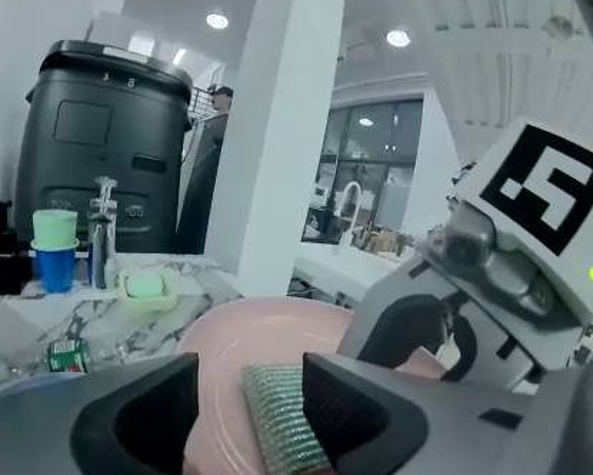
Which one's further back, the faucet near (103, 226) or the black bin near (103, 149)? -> the black bin
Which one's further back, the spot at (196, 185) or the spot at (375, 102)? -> the spot at (375, 102)
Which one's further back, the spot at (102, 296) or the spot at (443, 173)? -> the spot at (443, 173)
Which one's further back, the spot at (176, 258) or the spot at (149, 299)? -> the spot at (176, 258)
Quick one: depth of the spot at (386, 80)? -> 477.1 centimeters
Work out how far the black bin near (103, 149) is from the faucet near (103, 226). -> 41.4 centimeters
